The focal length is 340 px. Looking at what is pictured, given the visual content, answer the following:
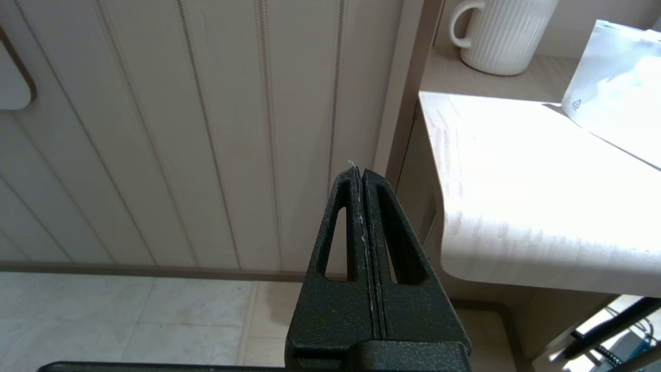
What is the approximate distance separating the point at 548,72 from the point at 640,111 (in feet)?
0.48

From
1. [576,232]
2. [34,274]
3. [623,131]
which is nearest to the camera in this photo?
[576,232]

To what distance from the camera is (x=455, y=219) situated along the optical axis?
27.3cm

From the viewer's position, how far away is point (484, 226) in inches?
10.65

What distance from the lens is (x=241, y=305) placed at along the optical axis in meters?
1.06

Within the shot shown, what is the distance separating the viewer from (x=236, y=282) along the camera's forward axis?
3.627 feet

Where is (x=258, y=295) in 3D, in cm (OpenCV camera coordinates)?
(-23.9, 33.7, 108.3)

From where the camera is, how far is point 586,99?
35.8 centimetres

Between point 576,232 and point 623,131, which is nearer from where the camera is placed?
point 576,232

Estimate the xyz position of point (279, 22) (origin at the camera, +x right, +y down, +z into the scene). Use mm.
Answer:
(-83, -258, 514)

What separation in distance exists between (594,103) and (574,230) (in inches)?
6.75

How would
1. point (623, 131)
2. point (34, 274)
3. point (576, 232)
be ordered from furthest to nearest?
point (34, 274)
point (623, 131)
point (576, 232)

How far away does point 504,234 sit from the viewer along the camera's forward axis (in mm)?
270

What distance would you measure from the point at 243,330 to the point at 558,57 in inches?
39.88

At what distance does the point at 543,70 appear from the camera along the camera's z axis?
46.6 centimetres

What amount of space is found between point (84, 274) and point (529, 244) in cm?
130.2

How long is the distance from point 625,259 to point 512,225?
0.10 meters

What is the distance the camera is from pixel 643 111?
0.34m

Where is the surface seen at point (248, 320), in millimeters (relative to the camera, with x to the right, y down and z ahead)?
(-260, 400, 1032)

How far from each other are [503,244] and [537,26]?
0.32 metres

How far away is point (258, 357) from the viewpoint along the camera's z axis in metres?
0.96

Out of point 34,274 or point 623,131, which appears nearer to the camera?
point 623,131
